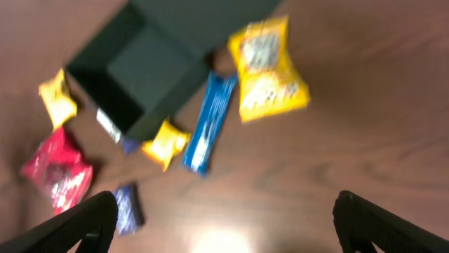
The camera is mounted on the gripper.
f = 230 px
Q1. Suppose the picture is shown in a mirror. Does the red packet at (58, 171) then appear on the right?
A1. yes

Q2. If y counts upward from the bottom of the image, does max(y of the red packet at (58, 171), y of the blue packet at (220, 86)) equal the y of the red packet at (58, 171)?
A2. no

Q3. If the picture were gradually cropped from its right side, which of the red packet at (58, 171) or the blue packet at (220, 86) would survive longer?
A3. the red packet

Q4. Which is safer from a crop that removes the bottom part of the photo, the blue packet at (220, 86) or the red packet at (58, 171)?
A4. the blue packet

